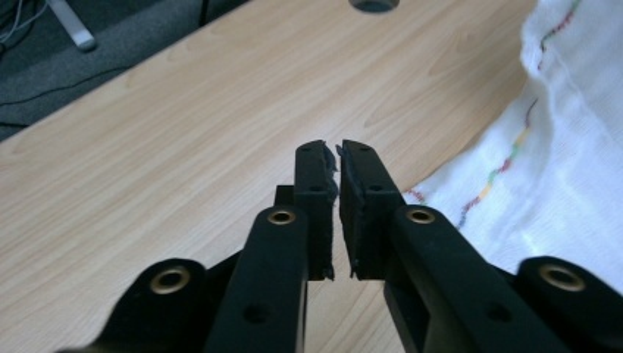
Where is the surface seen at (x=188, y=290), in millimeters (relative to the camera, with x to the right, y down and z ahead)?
(-22, 21, 58)

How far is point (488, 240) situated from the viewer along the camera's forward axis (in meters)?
0.18

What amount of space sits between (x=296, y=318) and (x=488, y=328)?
0.093 feet

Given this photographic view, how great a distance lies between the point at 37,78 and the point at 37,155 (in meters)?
1.36

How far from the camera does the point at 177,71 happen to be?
0.27 meters

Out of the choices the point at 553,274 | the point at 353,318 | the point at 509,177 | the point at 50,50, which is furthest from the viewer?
the point at 50,50

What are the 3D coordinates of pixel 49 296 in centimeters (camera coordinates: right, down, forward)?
(-15.2, 6.9, 18.3)

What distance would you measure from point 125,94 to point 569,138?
331mm

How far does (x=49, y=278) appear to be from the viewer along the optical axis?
188 millimetres

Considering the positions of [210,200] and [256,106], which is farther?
[256,106]

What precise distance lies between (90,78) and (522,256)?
1476 mm

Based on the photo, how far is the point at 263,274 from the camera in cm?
5.8

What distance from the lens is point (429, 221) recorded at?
0.248 ft

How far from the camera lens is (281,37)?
0.938 ft

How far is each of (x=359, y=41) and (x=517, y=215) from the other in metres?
0.19

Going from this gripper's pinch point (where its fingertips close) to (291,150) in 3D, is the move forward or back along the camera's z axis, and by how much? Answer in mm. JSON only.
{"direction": "forward", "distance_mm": 119}

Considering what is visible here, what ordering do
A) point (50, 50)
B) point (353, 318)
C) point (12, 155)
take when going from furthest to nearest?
point (50, 50) → point (12, 155) → point (353, 318)

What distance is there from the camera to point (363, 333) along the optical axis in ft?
0.55

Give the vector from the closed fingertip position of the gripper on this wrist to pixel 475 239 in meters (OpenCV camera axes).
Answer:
(0.091, 0.041, 0.079)

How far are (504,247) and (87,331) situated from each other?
0.782 ft

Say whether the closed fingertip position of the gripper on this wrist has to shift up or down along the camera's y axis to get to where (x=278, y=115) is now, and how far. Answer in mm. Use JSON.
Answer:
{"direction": "up", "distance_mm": 42}

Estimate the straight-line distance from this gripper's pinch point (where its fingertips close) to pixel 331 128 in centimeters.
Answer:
13.0

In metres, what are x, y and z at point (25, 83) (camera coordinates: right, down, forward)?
(-1.092, -0.358, 1.210)

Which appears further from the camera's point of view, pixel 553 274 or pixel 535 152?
pixel 535 152

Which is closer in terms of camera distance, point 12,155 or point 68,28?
point 12,155

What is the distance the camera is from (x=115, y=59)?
1.26 metres

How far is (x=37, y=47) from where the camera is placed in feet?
4.30
